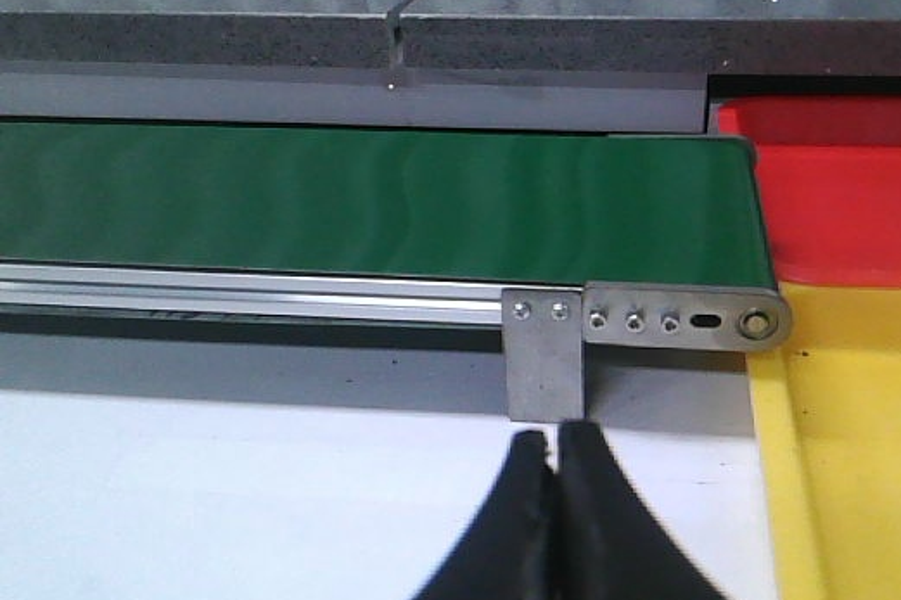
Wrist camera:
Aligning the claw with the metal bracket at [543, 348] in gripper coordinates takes 0.6cm to the left and 8.6cm down.
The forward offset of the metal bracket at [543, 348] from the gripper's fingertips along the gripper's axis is 21.8cm.
